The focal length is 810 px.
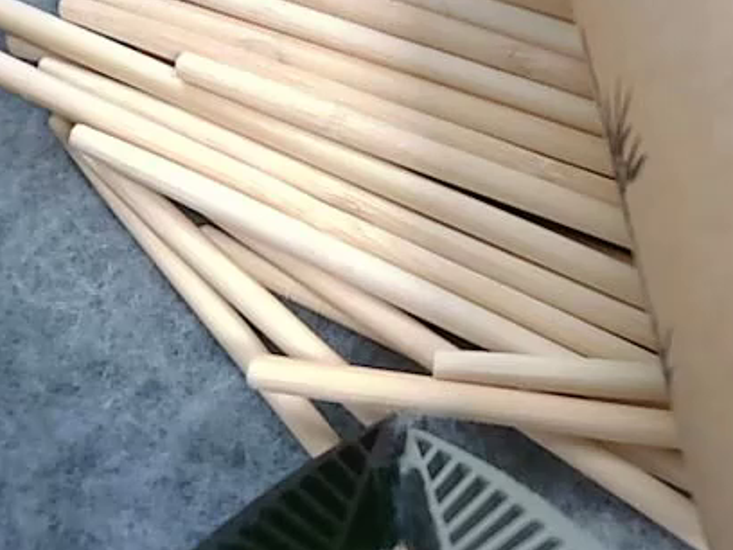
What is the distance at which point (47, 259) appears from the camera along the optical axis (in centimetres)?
14.7

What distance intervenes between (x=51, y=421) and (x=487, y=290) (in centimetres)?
7.8

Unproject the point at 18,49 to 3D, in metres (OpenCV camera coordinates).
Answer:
(-0.059, -0.038, 0.147)

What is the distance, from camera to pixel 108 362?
0.142 meters

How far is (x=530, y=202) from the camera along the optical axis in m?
0.127

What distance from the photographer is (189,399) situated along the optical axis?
139 millimetres

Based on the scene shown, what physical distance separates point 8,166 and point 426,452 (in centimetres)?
9.0

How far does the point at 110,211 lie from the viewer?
14.7 cm

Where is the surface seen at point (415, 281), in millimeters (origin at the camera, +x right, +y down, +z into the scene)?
(8, 1, 126)

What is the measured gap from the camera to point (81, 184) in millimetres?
148

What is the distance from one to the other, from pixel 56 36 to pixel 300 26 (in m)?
0.041

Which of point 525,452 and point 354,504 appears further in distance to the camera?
point 525,452

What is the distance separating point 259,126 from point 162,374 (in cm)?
4.5

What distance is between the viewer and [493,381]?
0.120 meters

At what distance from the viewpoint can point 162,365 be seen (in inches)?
5.55

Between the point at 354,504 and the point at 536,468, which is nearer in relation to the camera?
the point at 354,504

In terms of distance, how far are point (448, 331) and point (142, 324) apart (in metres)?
0.053

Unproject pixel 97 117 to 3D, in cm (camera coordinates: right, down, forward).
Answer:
(-4.3, -2.5, 13.6)

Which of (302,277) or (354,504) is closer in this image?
(354,504)

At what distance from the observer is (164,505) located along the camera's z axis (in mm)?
137
